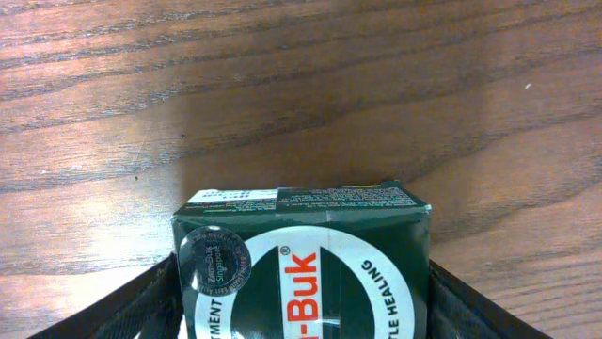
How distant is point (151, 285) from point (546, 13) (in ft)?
0.431

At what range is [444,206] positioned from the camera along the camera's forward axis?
9.9 cm

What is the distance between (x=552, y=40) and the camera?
3.50 inches

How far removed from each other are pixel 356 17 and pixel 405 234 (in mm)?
61

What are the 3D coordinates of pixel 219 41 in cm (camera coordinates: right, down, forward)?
(-2.2, -3.6, 8.7)

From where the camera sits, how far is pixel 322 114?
0.092 m

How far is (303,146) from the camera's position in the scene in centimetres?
9.4

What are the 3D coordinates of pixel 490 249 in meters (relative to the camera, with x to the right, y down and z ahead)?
(0.065, 0.027, 0.103)

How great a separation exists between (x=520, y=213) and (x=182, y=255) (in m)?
0.105

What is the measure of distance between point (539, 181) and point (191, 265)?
0.108m

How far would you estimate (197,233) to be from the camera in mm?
72

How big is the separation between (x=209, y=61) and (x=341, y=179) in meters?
0.053

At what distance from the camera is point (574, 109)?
0.093 meters

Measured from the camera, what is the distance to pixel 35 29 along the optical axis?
8.5 cm

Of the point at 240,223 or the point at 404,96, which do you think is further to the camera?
the point at 404,96

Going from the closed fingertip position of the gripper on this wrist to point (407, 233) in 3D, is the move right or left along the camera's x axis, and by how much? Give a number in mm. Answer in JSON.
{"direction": "right", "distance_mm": 26}

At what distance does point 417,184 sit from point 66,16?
0.114 m

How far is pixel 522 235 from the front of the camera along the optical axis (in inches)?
4.01

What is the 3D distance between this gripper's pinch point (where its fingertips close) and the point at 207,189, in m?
0.040

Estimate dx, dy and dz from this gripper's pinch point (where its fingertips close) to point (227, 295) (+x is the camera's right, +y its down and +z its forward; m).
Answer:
(-0.017, -0.004, -0.022)

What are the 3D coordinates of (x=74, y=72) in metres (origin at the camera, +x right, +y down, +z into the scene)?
(-0.065, -0.028, 0.087)

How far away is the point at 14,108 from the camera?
8.9cm

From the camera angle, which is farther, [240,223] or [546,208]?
[546,208]
